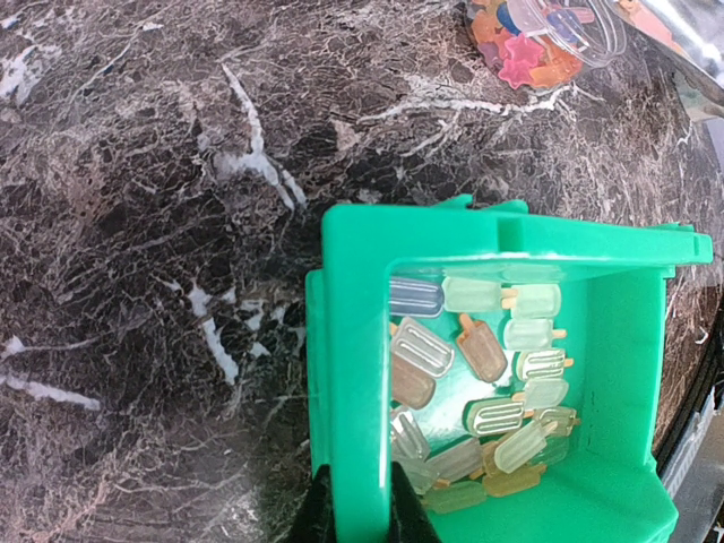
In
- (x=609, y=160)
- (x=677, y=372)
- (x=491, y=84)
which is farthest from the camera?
(x=677, y=372)

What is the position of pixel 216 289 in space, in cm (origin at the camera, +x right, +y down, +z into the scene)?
(-5.1, 0.6, 13.9)

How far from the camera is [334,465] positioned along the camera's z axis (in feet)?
0.20

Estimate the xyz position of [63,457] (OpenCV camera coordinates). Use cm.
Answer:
(-11.3, 7.2, 11.0)

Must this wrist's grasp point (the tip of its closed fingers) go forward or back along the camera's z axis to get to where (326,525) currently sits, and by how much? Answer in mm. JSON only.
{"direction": "back", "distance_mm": 29}

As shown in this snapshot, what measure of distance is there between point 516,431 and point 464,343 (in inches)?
2.08

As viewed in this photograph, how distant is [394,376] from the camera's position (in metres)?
0.14

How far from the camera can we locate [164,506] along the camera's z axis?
4.89 inches

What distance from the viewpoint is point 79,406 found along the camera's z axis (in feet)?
0.38

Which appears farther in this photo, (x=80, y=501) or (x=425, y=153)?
(x=425, y=153)

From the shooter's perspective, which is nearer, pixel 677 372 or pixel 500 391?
pixel 500 391

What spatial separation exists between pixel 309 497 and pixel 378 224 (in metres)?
0.06

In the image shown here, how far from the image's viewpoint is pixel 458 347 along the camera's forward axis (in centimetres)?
15.0

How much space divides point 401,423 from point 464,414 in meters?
0.03

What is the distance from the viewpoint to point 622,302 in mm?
153

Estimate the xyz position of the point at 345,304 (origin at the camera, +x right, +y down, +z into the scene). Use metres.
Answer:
(-0.001, 0.005, 0.061)

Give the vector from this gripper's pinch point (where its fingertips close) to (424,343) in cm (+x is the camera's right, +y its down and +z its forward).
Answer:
(2.5, -2.7, 5.2)

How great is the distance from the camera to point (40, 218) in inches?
4.44

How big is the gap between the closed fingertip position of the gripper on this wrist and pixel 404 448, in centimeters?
5.3

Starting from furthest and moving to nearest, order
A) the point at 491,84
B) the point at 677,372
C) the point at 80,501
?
the point at 677,372
the point at 491,84
the point at 80,501

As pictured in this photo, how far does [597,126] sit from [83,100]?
32.1 centimetres

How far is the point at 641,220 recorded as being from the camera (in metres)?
0.26

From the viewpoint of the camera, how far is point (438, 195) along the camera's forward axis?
0.583 feet

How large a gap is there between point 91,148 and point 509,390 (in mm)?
201

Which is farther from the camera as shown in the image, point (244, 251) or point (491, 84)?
point (491, 84)

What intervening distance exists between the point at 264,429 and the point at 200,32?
0.17 meters

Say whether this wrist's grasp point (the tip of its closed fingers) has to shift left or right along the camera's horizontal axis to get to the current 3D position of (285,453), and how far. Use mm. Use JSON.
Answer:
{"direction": "left", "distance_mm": 30}
